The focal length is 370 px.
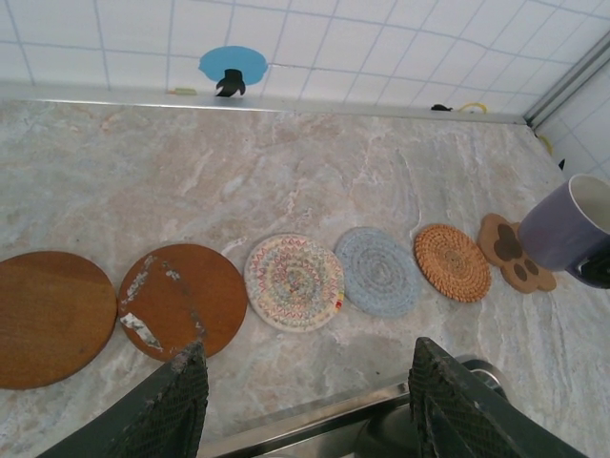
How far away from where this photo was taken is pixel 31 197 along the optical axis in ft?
1.135

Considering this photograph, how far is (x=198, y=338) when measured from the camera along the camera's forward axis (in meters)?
0.315

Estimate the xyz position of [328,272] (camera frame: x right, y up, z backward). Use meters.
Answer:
(0.026, -0.043, -0.391)

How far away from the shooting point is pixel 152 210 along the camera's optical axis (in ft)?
1.239

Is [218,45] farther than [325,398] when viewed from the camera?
Yes

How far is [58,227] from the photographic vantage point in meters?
0.338

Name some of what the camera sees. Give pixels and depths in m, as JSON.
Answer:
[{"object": "cup", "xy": [564, 221], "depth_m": 0.393}]

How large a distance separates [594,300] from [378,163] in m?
0.354

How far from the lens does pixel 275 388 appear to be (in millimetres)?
324

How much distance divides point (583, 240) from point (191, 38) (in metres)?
0.495

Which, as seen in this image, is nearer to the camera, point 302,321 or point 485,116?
point 302,321

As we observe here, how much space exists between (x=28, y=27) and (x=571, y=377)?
2.338 feet

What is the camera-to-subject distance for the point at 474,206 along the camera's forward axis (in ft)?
1.769

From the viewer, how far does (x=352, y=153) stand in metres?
0.518

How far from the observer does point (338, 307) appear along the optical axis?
371mm

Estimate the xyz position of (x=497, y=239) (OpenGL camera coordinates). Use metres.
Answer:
(0.263, -0.012, -0.506)

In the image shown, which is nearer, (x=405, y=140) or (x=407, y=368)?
(x=407, y=368)

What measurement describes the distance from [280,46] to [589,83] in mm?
593
